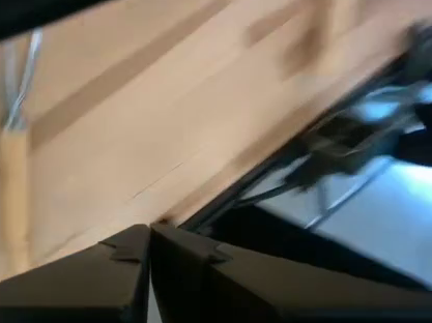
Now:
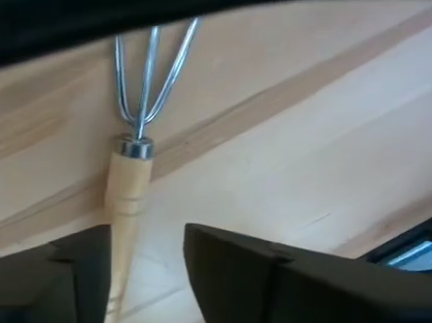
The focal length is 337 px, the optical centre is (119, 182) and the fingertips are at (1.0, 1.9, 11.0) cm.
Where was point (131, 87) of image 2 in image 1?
[2, 80]
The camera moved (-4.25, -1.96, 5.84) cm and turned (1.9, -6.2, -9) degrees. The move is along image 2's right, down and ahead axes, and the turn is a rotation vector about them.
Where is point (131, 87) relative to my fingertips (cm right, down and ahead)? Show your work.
In image 1: (2, 80)
Lens distortion: small
Without the rotation = (2, 80) rotated by (-1.9, 6.2, 9) degrees = (58, 81)
Parallax in x = 58 - 131 = -73 px
Pixels from centre = 58 - 119 = -61 px
Depth = (focal length · move right - pixels from centre · move ahead) / parallax = (337 · (-4.25) - (-61) · 5.84) / (-73) = (-1432.25 - (-356.24)) / (-73) = -1076.01 / (-73) = 14.7 cm
Right of the camera = (x - centre x) · depth / focal length = (131 - 119) · 14.7 / 337 = 0.5 cm
Down from the camera = (y - centre y) · depth / focal length = (87 - 182) · 14.7 / 337 = -4.1 cm
Offset = (right, down, depth) - fingertips = (0.5, -4.1, 14.7) - (1.0, 1.9, 11.0) = (-0.5, -6.0, 3.7) cm
If I closed now, would that point be between the fingertips? no
